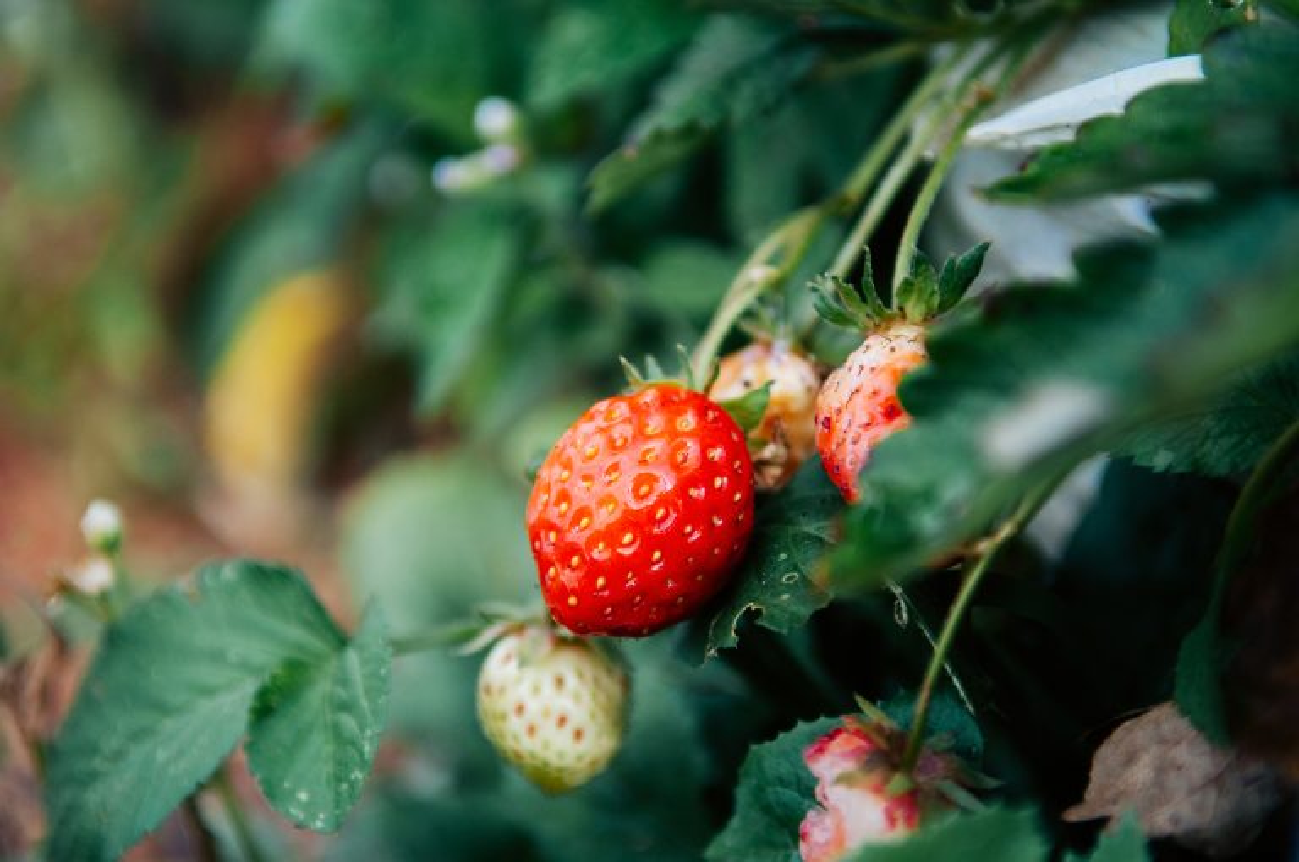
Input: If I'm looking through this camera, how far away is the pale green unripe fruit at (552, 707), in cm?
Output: About 24.4 cm from the camera.
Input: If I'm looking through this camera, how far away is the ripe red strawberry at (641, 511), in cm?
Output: About 22.7 cm from the camera.
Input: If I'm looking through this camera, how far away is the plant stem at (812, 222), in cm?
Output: About 27.5 cm from the camera.
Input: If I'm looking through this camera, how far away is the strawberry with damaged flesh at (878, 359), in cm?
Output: About 22.2 cm from the camera.
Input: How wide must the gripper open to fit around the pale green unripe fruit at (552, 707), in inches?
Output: roughly 0.8 in
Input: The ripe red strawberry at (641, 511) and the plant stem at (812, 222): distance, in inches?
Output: 2.7 in or so.
